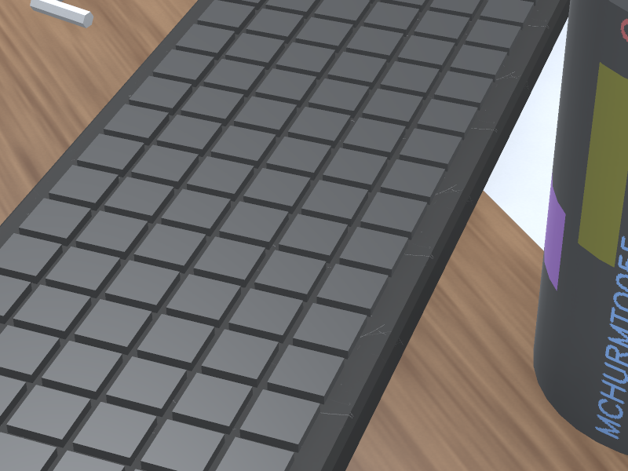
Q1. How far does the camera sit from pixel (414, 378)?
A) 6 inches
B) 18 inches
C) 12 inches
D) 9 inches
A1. B

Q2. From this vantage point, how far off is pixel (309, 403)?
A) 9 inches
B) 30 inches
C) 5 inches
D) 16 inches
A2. D

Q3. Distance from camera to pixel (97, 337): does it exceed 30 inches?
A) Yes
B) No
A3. B

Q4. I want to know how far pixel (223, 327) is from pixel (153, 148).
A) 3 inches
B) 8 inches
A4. A

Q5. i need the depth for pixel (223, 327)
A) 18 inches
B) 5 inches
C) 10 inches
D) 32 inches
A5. A

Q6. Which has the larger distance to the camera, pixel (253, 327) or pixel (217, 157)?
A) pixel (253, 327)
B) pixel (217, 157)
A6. B

